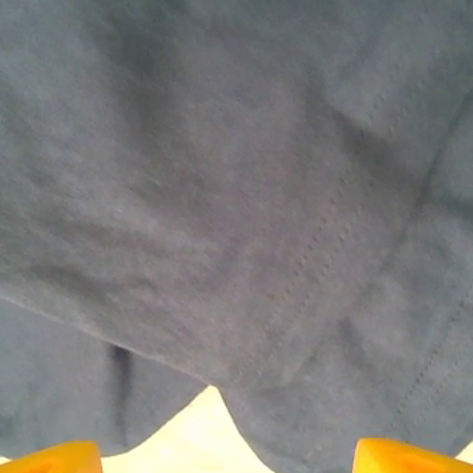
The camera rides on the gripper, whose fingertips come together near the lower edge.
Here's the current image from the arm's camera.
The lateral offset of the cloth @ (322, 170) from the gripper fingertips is 24 millimeters right.
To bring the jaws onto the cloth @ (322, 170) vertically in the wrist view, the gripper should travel 32 millimeters up.
